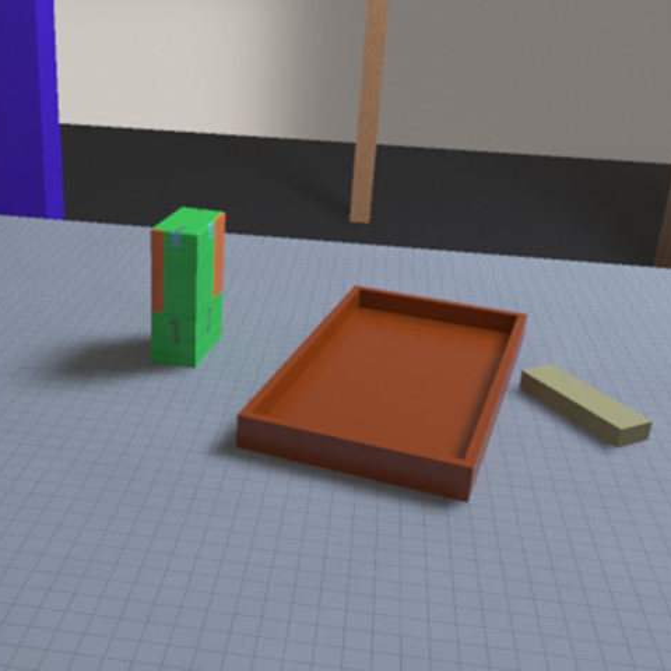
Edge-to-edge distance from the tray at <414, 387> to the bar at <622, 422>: 0.6 centimeters
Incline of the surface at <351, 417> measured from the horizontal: 0°
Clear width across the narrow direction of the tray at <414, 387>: 10.3 centimeters
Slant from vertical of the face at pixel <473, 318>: 0°
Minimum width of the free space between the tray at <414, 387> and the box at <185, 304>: 5.6 centimeters
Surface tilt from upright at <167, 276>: 0°
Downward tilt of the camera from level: 23°
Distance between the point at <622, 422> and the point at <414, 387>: 10.7 centimeters
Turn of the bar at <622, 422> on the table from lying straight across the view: 59°
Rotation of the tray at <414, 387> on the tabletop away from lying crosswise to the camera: 73°
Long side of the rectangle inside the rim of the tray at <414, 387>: 19.3 centimeters
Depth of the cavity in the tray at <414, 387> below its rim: 1.3 centimeters
